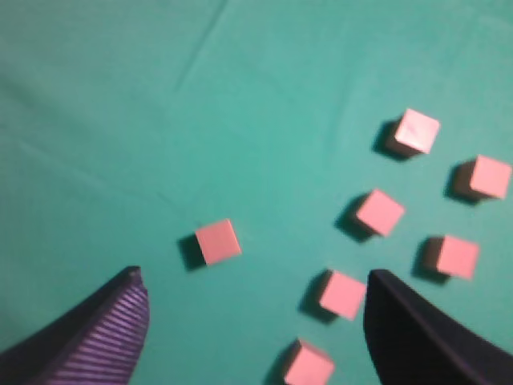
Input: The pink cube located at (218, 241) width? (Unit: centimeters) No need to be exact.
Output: 3 cm
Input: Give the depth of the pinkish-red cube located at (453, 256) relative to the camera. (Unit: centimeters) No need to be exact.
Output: 33 cm
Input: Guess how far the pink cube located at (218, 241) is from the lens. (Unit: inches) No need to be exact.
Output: 13 in
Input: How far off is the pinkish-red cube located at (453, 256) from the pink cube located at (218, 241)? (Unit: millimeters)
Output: 195 mm
